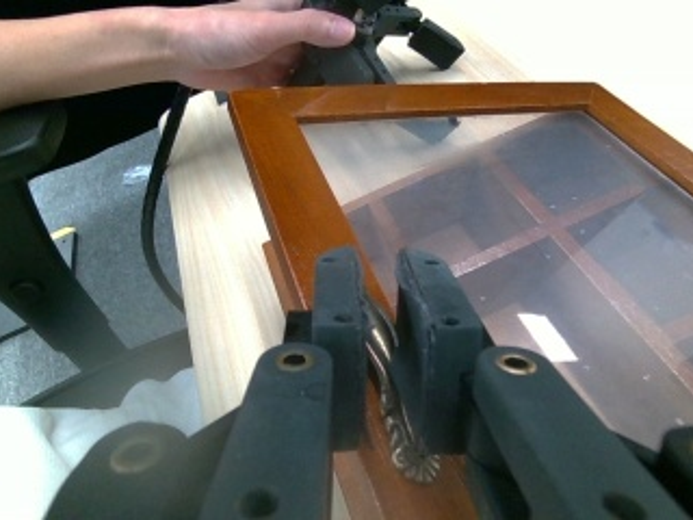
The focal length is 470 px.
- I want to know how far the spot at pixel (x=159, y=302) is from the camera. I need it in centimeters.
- About 124.8 centimeters.
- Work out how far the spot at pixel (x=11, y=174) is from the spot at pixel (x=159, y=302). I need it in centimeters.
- About 99.6 centimeters.
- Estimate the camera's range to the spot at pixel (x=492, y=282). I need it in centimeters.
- About 17.9 centimeters.
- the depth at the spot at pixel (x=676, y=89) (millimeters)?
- About 314 millimeters.
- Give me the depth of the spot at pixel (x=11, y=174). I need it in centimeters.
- About 30.7 centimeters.
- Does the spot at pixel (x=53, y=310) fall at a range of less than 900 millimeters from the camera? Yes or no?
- Yes.
